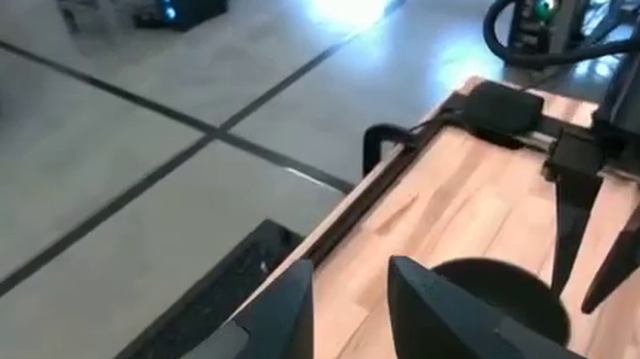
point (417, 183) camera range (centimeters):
76.7
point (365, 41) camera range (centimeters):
323.0
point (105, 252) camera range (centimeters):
187.7
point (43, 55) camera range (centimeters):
342.8
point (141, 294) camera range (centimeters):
169.9
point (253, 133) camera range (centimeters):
247.0
